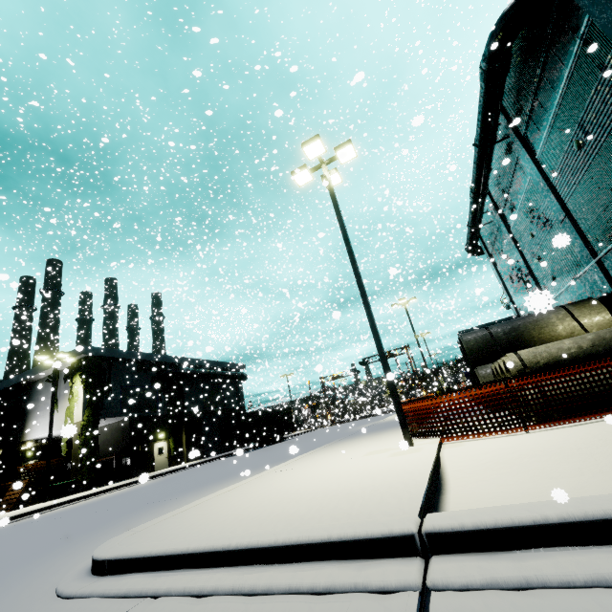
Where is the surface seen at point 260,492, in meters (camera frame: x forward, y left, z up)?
(6.36, 0.94, -3.89)

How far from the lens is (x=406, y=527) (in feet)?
9.48

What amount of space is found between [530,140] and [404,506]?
19.3 metres

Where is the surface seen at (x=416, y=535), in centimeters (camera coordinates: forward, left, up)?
(282, -102, -211)

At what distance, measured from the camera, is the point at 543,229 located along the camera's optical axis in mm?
17531

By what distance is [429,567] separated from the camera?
8.41 ft

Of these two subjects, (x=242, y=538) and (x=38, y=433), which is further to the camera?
(x=38, y=433)

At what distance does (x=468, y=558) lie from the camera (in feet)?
8.27

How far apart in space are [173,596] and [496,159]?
1003 inches

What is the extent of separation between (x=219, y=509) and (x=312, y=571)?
11.5 ft

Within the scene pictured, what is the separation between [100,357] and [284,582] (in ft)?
94.7

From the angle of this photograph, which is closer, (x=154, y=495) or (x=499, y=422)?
(x=499, y=422)

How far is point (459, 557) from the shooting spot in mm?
2574

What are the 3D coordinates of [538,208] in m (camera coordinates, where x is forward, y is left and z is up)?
(17.16, -13.05, 5.44)

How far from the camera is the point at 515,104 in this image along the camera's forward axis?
1551 centimetres

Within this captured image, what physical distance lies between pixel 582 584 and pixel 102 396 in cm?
3068

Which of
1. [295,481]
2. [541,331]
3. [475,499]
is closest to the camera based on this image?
[475,499]

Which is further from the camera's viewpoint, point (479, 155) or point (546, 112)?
point (479, 155)

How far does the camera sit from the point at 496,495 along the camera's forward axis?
4555 mm

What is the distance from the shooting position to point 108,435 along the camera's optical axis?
28.1m

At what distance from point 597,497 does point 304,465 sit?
7.62 metres

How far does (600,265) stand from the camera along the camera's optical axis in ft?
43.8

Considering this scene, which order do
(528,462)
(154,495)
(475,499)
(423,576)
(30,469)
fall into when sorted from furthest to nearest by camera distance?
(30,469) > (154,495) > (528,462) > (475,499) > (423,576)
